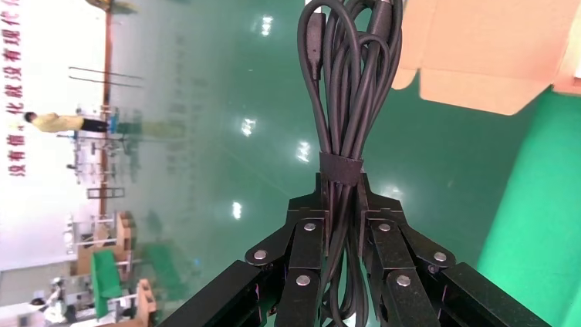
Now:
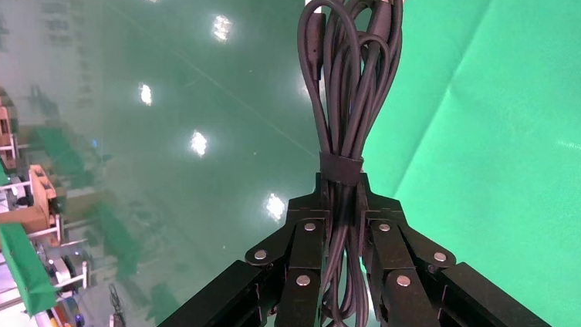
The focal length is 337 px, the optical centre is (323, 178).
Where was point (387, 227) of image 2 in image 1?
on the gripper
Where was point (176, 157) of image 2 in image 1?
hidden
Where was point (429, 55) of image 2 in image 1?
[557, 235]
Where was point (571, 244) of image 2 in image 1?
out of view
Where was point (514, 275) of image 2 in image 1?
out of view
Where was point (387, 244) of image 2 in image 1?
on the gripper
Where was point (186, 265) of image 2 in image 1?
out of view
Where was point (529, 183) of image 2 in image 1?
out of view
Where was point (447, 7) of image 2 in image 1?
[568, 196]
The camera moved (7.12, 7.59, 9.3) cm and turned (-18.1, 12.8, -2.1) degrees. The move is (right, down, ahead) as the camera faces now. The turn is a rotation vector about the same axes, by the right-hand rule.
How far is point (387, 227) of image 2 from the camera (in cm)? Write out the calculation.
In image 1: it moves with the camera, so can't triangulate
Depth ≈ 12.1 cm
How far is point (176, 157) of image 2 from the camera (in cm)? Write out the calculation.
In image 1: hidden, so can't triangulate
Depth ≈ 75.2 cm
